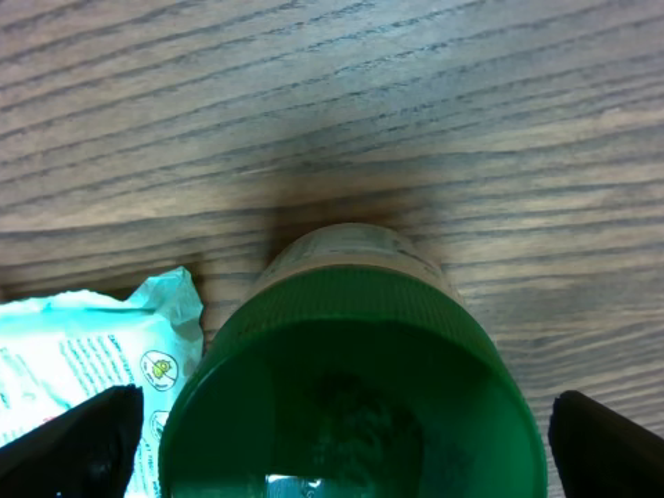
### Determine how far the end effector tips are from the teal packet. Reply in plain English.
8.8 cm from the fingertips.

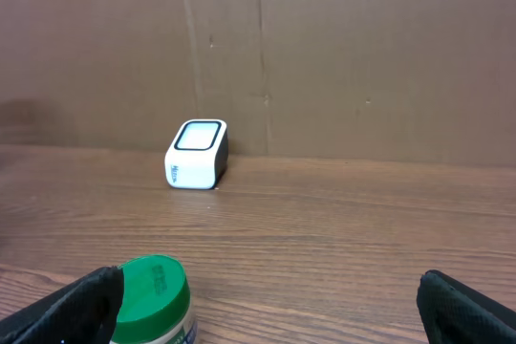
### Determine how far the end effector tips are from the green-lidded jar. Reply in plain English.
15.7 cm from the fingertips.

